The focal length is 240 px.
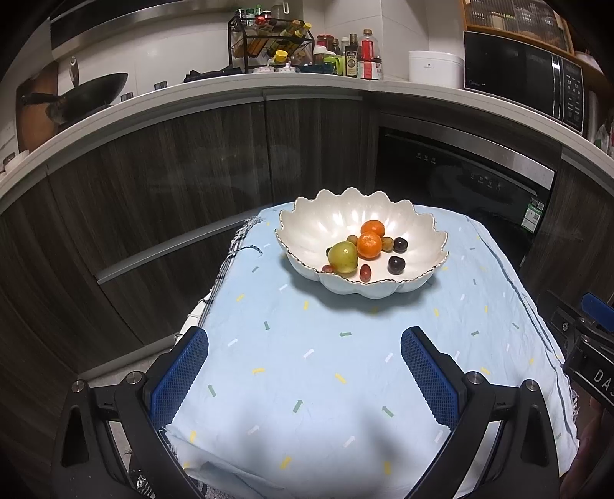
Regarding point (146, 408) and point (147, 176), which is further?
point (147, 176)

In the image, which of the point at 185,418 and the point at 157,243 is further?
the point at 157,243

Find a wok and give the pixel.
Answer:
(88, 96)

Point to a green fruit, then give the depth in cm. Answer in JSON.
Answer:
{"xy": [343, 257], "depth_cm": 33.8}

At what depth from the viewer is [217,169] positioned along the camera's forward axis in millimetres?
538

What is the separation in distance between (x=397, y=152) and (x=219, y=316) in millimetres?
712

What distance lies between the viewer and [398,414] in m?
0.196

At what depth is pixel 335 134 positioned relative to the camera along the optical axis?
2.194 ft

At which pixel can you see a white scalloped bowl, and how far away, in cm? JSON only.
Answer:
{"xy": [415, 230], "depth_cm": 41.0}

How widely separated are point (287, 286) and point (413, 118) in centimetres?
63.0

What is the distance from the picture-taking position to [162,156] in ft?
1.435

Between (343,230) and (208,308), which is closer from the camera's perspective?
(208,308)

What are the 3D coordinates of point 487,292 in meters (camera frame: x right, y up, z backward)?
(0.317, -0.054, -0.313)

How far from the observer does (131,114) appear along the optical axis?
0.325 meters

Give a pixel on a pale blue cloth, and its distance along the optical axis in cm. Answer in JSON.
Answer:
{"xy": [326, 368], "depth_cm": 24.9}

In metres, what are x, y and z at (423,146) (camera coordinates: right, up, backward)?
(0.360, 0.347, -0.579)

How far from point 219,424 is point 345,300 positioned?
0.768 feet

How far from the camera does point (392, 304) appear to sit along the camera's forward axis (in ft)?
1.052

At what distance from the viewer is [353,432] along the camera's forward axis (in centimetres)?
18.6

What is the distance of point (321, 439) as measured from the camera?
18.3cm

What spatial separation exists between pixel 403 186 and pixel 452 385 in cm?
77.7
